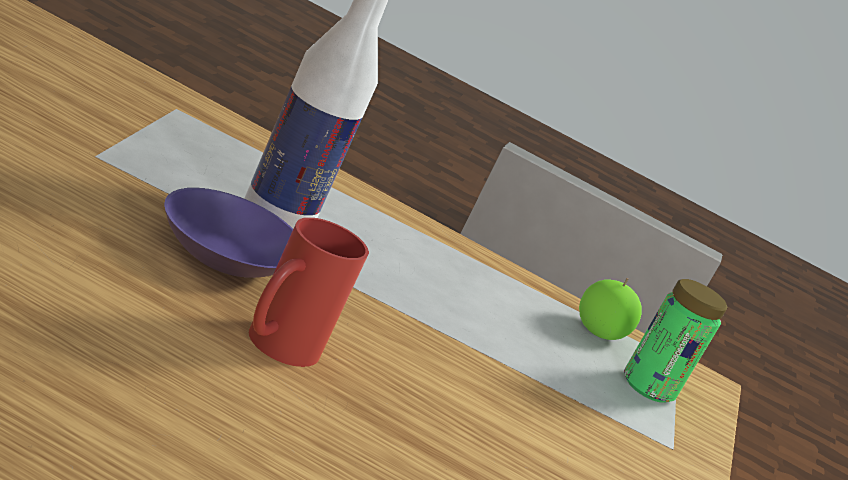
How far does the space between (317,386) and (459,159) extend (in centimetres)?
387.3

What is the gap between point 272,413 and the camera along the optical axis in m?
1.056

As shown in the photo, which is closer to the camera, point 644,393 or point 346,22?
point 346,22

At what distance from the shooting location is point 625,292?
4.760ft

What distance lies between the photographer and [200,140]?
4.870 feet

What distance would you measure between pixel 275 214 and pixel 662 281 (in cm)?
284.1

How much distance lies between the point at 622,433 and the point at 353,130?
0.395 metres

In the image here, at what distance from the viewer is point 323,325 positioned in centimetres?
112.6

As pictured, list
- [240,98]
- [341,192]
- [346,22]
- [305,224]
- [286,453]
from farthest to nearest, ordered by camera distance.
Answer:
1. [240,98]
2. [341,192]
3. [346,22]
4. [305,224]
5. [286,453]

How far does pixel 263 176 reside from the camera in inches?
51.61

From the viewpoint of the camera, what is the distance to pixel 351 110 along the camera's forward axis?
4.192 feet

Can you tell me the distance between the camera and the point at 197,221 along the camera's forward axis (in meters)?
1.279

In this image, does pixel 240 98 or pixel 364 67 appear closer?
pixel 364 67

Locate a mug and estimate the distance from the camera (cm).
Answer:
(307,292), 110.6 cm

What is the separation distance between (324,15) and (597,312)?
15.327ft

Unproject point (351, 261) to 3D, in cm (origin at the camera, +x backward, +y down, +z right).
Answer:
(-110.1, 1.8, -6.0)

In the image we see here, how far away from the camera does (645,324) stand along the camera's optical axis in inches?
160.04

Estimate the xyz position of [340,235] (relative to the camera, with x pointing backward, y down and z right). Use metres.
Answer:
(-1.153, -0.004, -0.072)
